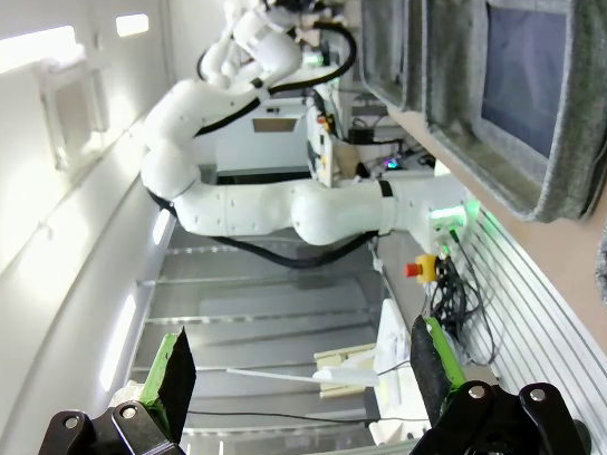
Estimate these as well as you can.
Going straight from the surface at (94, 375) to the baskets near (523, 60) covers 2807mm.
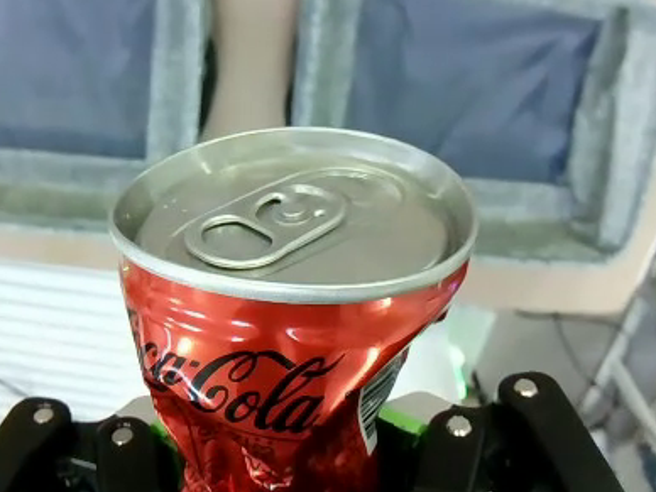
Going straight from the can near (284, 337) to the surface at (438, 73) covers 420mm.
